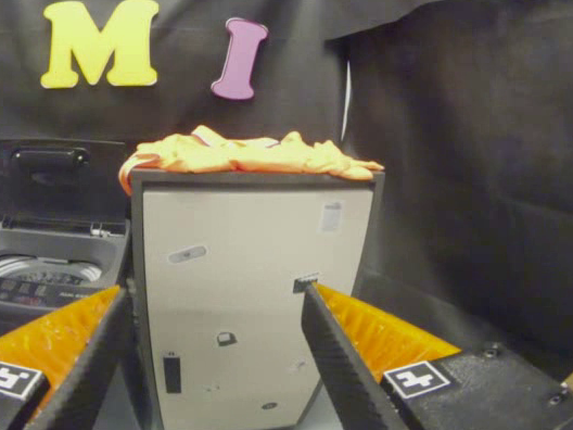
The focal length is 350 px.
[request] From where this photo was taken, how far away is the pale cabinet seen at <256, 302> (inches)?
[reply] That's 22.2 inches.
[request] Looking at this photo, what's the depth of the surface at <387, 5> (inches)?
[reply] It's 28.9 inches away.
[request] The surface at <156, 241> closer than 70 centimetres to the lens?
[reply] Yep.
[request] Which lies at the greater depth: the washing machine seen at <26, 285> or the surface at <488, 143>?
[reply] The surface at <488, 143> is the more distant one.
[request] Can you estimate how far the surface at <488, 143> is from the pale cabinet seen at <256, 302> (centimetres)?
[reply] About 59.0 centimetres apart.
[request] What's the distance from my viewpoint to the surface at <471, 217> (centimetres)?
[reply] Roughly 74.8 centimetres.
